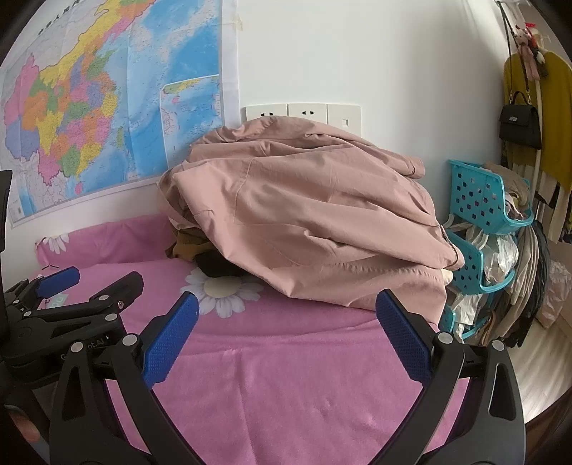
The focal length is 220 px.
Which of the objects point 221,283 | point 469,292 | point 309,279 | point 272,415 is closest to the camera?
point 272,415

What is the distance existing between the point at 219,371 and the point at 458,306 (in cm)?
65.5

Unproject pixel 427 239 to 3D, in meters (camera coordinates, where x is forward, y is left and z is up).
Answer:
(0.231, -0.171, -0.011)

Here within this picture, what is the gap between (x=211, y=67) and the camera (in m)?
0.325

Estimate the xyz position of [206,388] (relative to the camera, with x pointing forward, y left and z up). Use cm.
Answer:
(16.3, 8.0, -15.5)

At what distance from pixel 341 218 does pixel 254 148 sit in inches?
8.02

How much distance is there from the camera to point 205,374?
0.179 meters

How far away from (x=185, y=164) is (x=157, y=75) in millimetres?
233

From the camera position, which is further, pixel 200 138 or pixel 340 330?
pixel 200 138

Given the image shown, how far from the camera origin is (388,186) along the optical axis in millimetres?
267

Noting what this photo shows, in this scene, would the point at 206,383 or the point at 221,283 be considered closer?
the point at 206,383

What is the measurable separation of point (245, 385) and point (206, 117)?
43.6 cm

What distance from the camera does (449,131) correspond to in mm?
443

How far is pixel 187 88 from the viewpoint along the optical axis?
1.097 feet

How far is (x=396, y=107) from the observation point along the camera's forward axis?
408mm

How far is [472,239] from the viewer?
0.447m

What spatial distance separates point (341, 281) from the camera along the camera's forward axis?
24.2cm

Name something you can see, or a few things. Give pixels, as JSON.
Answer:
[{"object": "turquoise basket rack", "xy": [483, 215]}]
